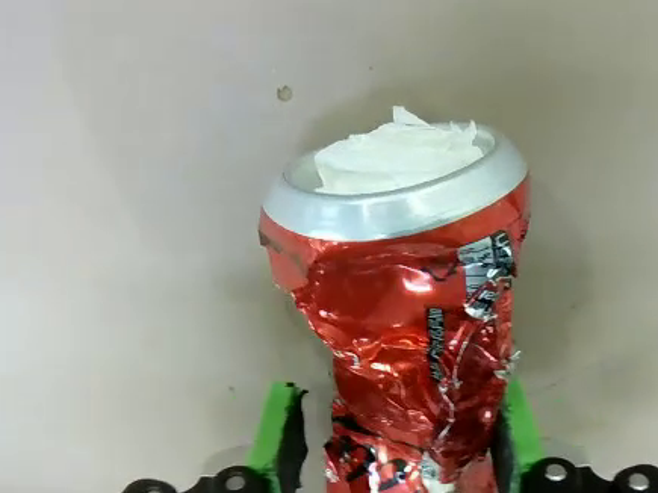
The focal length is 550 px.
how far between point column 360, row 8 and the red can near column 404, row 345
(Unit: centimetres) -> 7.7 centimeters.
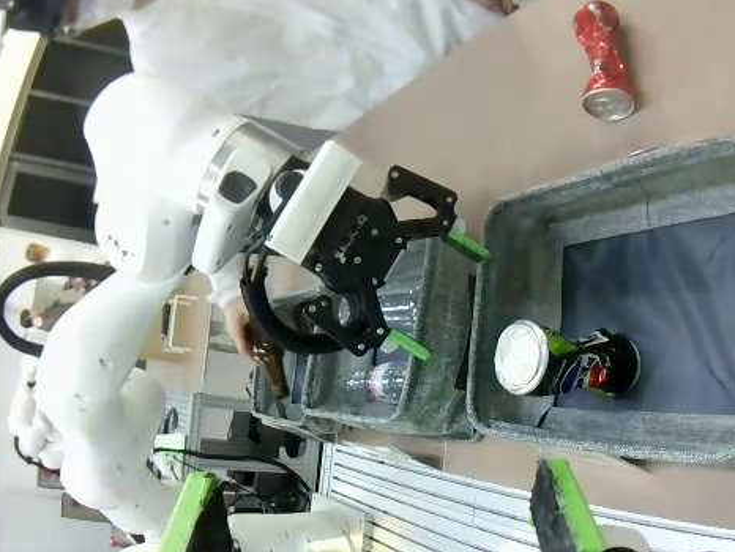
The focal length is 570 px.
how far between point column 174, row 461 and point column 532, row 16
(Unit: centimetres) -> 212.6 centimeters.
